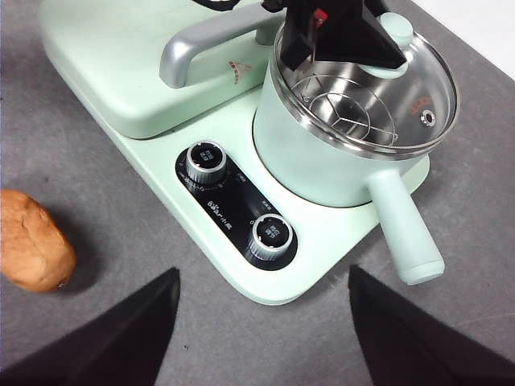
- Which direction in the camera image, right or left, would you advise sending the gripper so it ends up farther from the potato?
= right
- Which direction in the camera image, right or left, would you advise sending the gripper so it ends up farther from the potato?
= right
- Would shifting the gripper to the left, as the camera sees it, shrink its sideways misalignment with the chrome handle?
= yes
